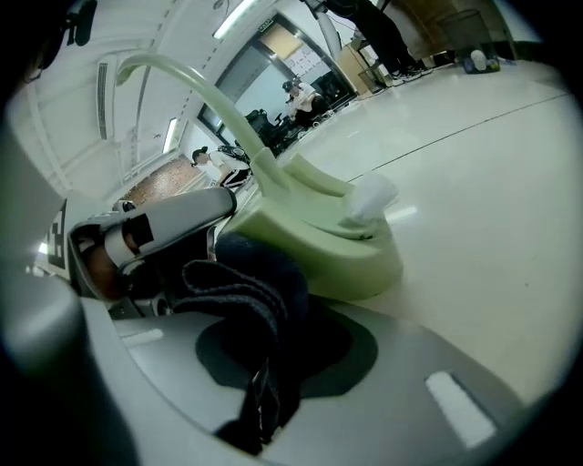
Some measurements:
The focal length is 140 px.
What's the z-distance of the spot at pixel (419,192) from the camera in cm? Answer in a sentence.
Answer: The distance from the camera to the spot at pixel (419,192) comes out to 12 cm.
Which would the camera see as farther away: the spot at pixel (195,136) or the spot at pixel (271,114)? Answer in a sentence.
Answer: Depth comparison of the spot at pixel (195,136) and the spot at pixel (271,114): the farther is the spot at pixel (195,136).
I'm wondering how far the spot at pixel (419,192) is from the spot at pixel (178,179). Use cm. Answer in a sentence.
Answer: Taking depth into account, the spot at pixel (178,179) and the spot at pixel (419,192) are 514 cm apart.
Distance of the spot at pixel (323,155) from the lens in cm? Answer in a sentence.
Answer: The camera sees the spot at pixel (323,155) at a depth of 45 cm.
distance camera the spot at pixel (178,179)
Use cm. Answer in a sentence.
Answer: The picture puts the spot at pixel (178,179) at a depth of 343 cm.
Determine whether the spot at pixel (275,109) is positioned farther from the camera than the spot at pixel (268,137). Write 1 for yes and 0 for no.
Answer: 1
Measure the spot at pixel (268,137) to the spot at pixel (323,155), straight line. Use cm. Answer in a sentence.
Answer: Measured point to point, the spot at pixel (268,137) and the spot at pixel (323,155) are 237 cm apart.
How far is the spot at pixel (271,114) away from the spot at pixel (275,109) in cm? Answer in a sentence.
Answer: Measured point to point, the spot at pixel (271,114) and the spot at pixel (275,109) are 15 cm apart.
